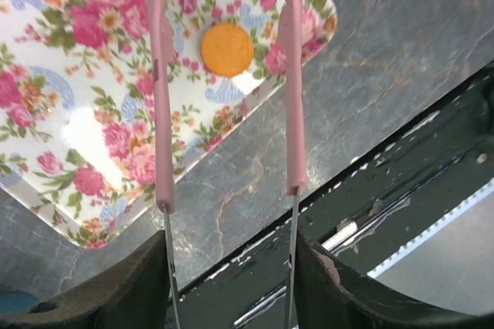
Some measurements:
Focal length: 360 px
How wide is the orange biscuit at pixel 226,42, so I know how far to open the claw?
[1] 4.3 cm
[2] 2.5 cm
1
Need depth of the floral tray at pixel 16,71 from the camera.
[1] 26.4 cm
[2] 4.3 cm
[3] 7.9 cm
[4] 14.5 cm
1
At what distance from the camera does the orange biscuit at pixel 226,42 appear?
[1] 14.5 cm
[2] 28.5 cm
2
